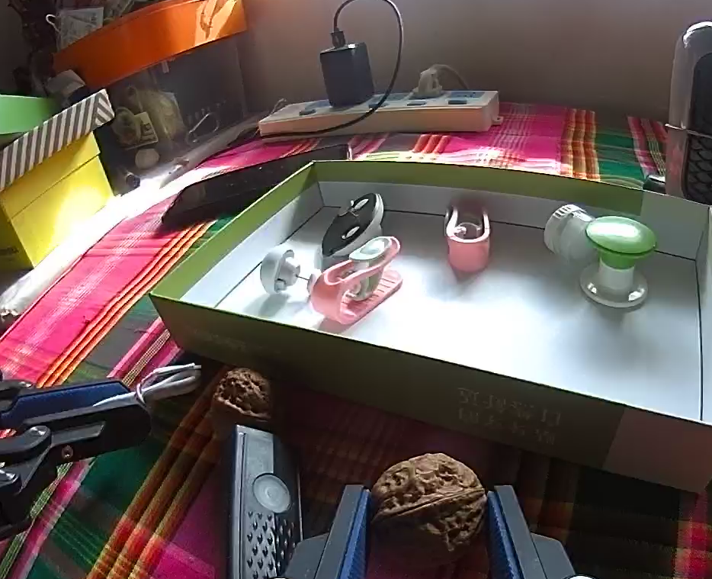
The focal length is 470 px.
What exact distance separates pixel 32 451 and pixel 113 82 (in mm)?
564

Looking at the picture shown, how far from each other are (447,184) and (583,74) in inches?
14.06

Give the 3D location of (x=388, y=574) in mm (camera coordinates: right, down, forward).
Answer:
(8, 83, 120)

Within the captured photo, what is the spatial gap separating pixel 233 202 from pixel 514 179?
0.709ft

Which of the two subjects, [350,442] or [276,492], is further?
[350,442]

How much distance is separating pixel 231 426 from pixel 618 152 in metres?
0.366

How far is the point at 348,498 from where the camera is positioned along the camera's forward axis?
10.4cm

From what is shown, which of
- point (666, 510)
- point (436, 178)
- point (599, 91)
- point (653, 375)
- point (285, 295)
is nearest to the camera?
point (666, 510)

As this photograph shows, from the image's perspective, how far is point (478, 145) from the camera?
0.383 metres

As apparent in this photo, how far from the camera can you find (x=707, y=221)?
0.184 metres

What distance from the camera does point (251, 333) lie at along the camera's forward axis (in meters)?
0.180

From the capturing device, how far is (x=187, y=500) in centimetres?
15.7

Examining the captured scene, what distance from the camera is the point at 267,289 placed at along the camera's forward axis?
0.236 meters

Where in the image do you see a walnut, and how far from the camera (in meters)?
(428, 507), 0.097 meters

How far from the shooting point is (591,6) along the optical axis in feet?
1.386

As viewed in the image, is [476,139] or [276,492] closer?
[276,492]

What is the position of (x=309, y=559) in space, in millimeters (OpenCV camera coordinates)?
(-11, 54, 84)

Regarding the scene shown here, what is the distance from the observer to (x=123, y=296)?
0.984 feet
